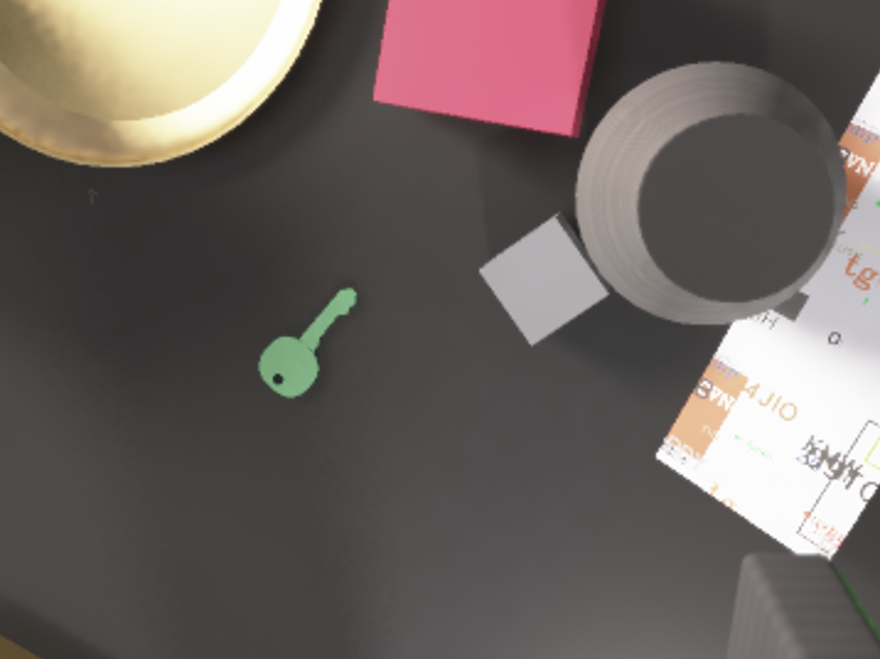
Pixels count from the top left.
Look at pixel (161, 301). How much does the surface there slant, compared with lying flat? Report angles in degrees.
0 deg.
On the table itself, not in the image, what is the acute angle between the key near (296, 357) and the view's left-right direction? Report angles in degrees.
49 deg.
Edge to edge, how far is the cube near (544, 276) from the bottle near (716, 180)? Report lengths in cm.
0.8 centimeters.
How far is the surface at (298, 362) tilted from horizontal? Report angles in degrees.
1 deg.
